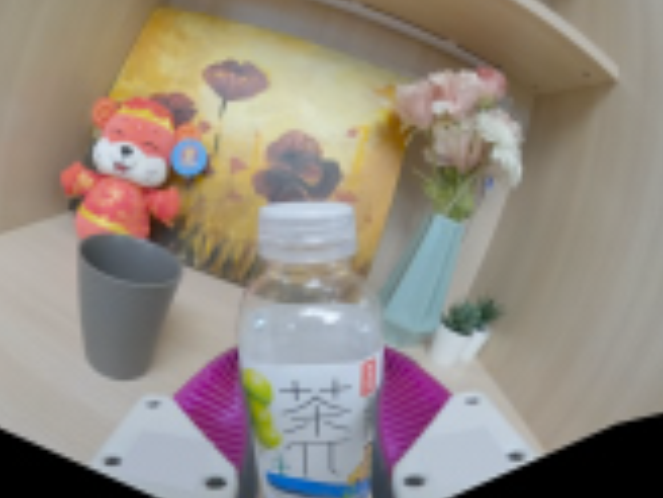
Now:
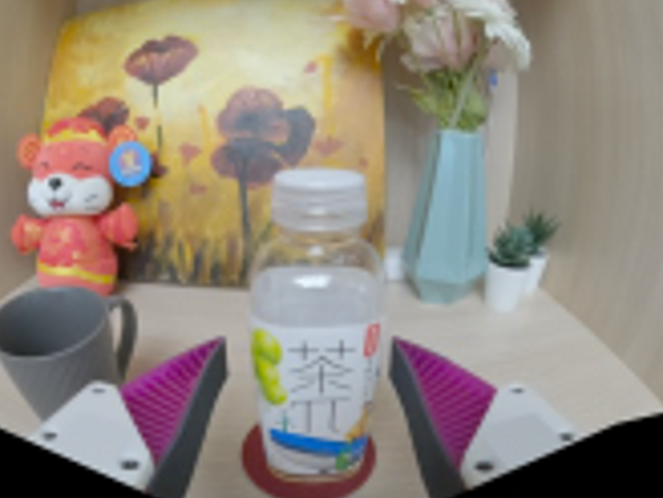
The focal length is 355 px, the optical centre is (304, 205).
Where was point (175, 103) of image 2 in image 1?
[238, 121]
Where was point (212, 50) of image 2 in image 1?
[279, 89]
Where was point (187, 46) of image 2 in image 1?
[261, 78]
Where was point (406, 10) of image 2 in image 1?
[439, 118]
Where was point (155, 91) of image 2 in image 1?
[224, 104]
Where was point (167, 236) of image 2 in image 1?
[196, 225]
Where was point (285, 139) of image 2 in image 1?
[315, 182]
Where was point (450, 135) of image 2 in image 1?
[440, 219]
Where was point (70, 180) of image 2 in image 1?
[139, 152]
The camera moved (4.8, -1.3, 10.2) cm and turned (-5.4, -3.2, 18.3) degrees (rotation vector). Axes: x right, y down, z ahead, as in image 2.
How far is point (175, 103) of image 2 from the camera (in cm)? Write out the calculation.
Same point in image 1: (238, 121)
Lens distortion: too large to triangulate
Depth by eye ~ 41.6 cm
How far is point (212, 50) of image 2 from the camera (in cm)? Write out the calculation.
Same point in image 1: (279, 89)
Lens distortion: too large to triangulate
Depth by eye ~ 41.5 cm
